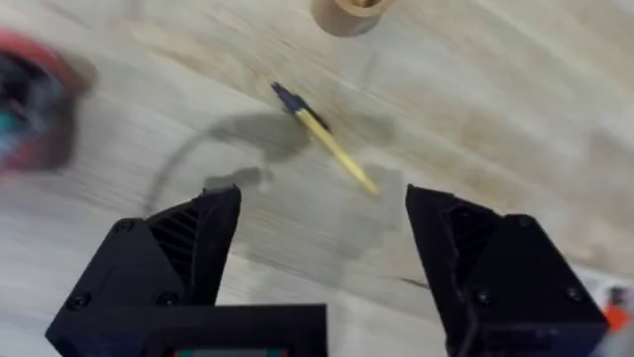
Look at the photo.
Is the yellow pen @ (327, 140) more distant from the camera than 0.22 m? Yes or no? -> Yes
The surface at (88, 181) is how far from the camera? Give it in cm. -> About 29.3 cm from the camera.
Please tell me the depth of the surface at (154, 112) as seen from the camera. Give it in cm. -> 30.2 cm.
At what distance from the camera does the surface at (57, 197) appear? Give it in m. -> It's about 0.289 m away.
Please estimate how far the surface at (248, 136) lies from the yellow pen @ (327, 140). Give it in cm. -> Roughly 7.1 cm in a straight line.
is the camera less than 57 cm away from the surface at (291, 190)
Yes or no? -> Yes
